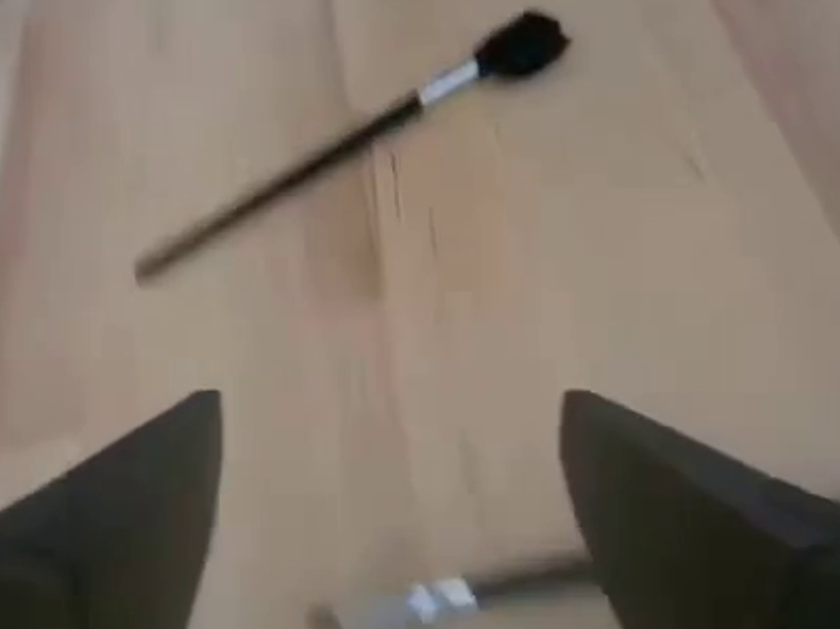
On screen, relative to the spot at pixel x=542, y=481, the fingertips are higher.
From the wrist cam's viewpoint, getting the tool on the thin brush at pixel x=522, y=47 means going up.
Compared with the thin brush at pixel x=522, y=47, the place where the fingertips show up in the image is lower.
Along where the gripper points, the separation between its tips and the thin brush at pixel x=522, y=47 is 13 cm.
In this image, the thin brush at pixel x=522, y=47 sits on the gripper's right.
